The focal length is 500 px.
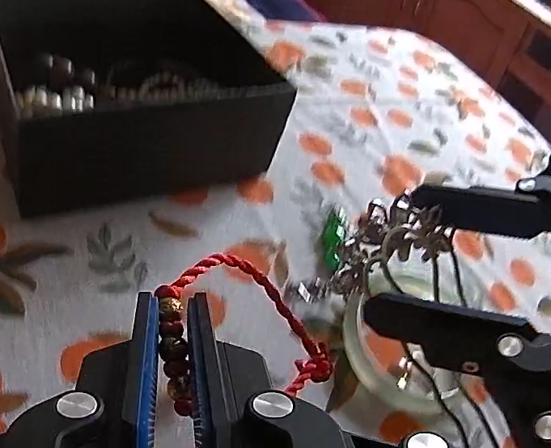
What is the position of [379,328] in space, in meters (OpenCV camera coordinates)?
(0.034, 0.034, 0.157)

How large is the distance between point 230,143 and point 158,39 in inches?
4.48

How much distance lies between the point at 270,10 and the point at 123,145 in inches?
42.56

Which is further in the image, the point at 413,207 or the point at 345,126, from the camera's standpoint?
the point at 345,126

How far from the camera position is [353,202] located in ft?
0.897

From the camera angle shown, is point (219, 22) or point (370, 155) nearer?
point (219, 22)

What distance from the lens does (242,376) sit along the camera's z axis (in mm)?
93

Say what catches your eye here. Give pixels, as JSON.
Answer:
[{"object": "black jewelry box", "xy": [130, 96]}, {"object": "beaded bracelet", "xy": [172, 347]}]

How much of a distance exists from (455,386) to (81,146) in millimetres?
192

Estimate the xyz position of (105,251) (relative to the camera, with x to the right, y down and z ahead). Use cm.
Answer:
(-7.1, 1.2, 20.0)

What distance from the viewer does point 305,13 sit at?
1.164 meters

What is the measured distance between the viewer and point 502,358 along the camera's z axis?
128 mm

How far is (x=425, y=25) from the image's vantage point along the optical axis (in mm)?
1456

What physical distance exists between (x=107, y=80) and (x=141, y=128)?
0.103 meters

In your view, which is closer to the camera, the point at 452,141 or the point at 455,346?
the point at 455,346

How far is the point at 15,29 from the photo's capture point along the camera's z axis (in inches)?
9.29

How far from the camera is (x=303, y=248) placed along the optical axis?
237mm

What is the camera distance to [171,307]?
123mm
